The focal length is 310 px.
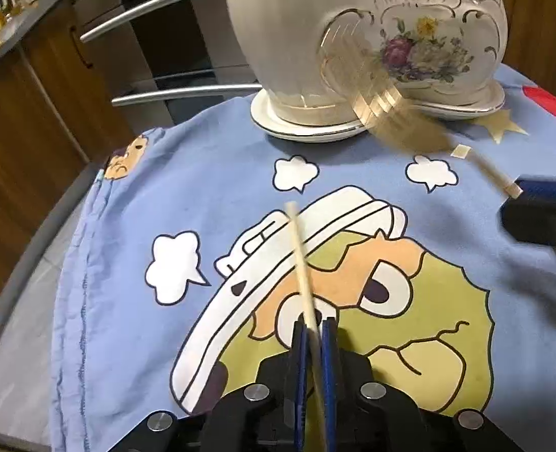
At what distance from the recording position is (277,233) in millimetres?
163

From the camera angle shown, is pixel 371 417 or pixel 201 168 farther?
pixel 201 168

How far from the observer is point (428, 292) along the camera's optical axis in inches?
4.87

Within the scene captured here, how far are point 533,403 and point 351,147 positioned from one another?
0.176m

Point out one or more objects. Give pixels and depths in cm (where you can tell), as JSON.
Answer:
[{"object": "cream ceramic two-part utensil holder", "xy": [316, 34], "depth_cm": 12.8}, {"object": "fork", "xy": [387, 106]}, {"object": "blue cartoon tablecloth", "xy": [153, 193], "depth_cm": 19.9}, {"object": "thin wooden chopstick", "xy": [300, 259], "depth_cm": 14.9}]

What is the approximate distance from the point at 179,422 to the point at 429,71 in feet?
0.660

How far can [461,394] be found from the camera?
9.2cm

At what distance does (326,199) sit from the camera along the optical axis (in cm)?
17.0

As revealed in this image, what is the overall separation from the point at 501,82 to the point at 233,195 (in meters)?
0.258

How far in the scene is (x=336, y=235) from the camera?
15.4 cm

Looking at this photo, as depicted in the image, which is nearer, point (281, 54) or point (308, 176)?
point (281, 54)

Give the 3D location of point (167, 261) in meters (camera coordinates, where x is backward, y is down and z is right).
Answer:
(-0.165, 0.018, -0.061)

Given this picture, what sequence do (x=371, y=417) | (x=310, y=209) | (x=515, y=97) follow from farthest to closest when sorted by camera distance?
(x=515, y=97), (x=310, y=209), (x=371, y=417)

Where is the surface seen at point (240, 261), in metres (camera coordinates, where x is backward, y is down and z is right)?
(-0.157, 0.018, -0.019)

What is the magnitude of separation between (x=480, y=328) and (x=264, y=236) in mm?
113

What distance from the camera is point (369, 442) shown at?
58 millimetres

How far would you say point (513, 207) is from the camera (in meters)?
0.081

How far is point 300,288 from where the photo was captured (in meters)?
0.139
